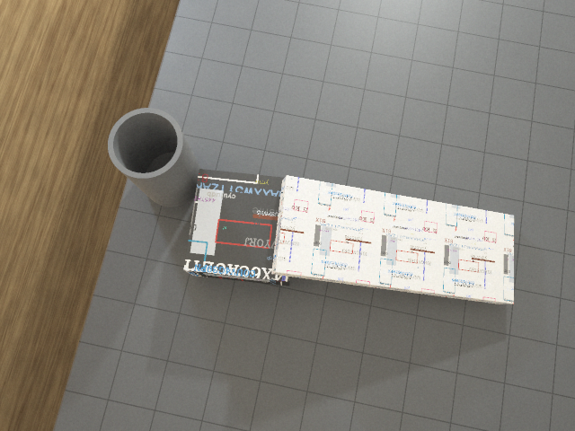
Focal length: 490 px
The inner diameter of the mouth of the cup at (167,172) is 0.044m.
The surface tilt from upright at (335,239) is 77°.
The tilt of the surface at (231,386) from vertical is 90°.
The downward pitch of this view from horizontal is 77°.
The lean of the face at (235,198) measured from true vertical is 90°.
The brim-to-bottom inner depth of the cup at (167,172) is 0.078m.
